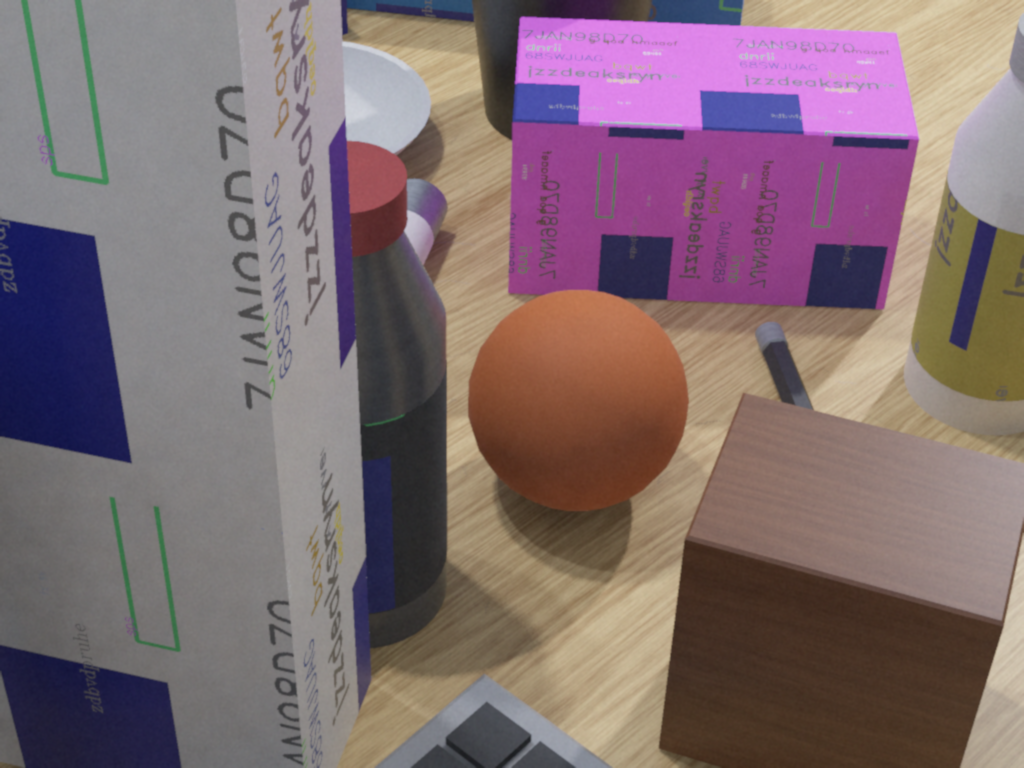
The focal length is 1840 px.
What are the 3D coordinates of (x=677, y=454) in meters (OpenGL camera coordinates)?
(0.053, -0.023, -0.587)

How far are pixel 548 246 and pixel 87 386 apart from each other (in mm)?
268

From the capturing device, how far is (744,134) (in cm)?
59.6

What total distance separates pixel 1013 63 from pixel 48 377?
29.5 cm

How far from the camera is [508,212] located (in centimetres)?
68.0

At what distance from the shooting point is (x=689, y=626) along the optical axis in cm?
46.5

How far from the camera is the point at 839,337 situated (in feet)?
2.073

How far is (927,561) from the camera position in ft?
1.444

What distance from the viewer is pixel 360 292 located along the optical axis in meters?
0.449

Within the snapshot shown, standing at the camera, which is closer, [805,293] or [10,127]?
[10,127]

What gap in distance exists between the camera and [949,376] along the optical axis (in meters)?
0.589

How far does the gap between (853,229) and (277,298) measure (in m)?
0.302

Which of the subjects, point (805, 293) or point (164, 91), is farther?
point (805, 293)

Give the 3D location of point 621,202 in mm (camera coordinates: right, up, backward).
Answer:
(37, 61, -616)

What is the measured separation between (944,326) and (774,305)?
0.078 meters

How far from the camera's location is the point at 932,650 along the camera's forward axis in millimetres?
440

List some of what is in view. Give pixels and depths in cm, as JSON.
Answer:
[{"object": "block", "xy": [839, 595], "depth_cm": 43.9}, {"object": "ball", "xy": [578, 400], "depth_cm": 52.2}]

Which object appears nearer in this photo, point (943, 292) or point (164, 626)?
point (164, 626)
